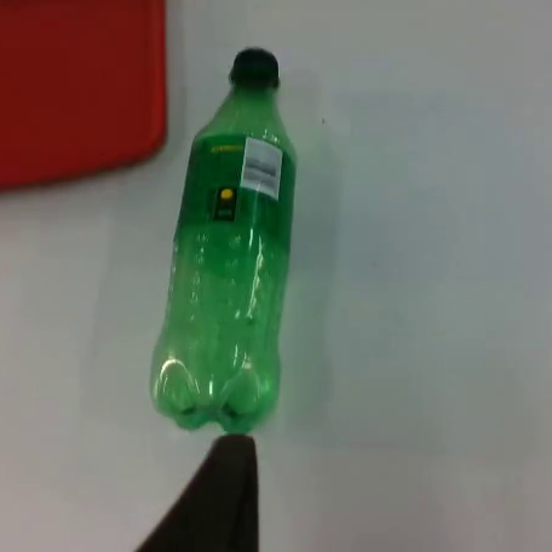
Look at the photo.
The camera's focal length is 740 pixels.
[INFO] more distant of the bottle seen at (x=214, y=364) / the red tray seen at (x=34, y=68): red tray
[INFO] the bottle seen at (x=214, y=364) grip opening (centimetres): 6.0
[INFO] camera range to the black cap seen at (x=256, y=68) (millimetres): 456
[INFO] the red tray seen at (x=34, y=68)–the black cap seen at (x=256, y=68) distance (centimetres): 16.3
